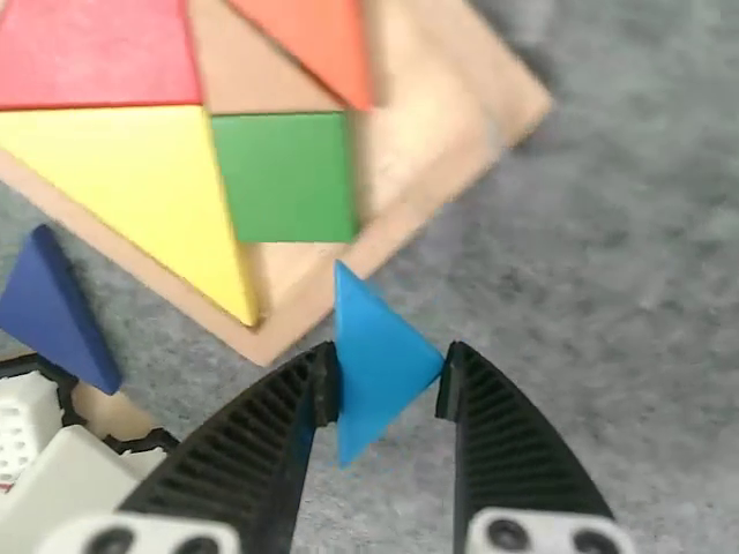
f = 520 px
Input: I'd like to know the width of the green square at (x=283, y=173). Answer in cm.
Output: 3.5cm wide.
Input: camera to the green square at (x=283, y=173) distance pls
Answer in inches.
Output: That's 5.5in.
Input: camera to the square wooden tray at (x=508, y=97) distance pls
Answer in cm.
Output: The camera is 12.8cm from the square wooden tray at (x=508, y=97).
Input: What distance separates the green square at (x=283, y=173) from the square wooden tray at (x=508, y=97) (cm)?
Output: Approximately 6.1cm.
